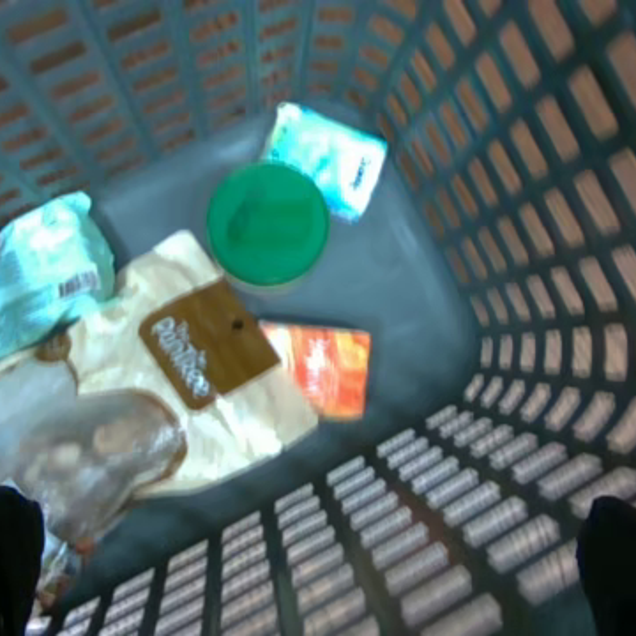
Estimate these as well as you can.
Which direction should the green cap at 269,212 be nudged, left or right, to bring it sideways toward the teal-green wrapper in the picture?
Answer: left
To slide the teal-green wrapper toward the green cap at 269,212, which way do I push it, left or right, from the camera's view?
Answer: right
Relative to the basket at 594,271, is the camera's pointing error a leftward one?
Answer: yes
